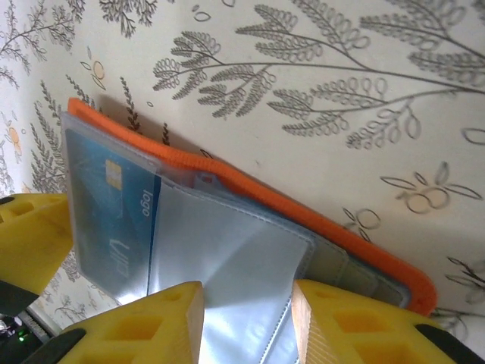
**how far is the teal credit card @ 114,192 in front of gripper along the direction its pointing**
I'd say 3.3 centimeters.

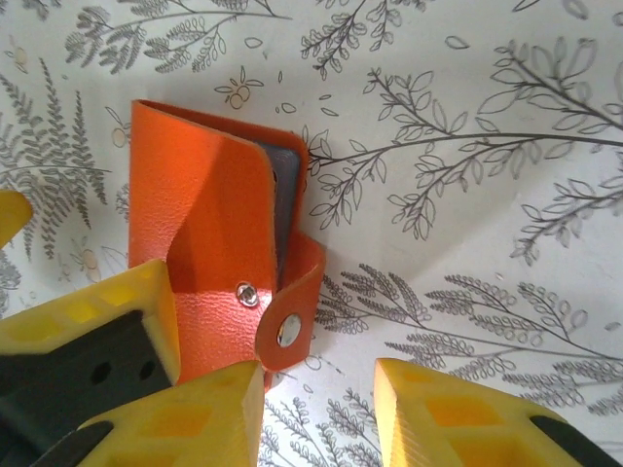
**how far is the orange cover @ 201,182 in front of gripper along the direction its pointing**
I'd say 4.2 centimeters.

